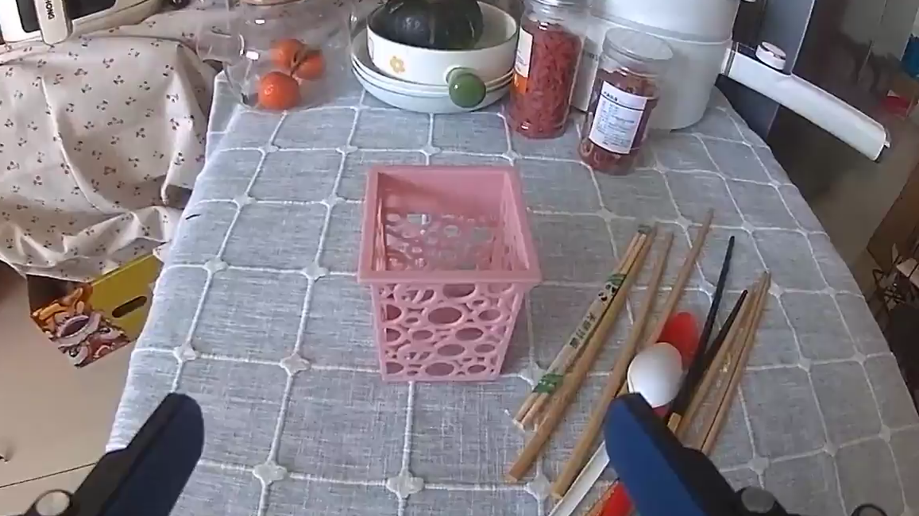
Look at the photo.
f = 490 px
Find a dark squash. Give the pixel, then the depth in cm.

<436, 17>, 41.0 centimetres

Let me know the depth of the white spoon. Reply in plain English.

Relative to the camera, the white spoon sits at a depth of 25.3 centimetres.

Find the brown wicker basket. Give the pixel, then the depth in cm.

I can't answer that: there isn't a brown wicker basket in the photo.

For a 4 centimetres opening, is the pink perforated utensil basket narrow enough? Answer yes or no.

No.

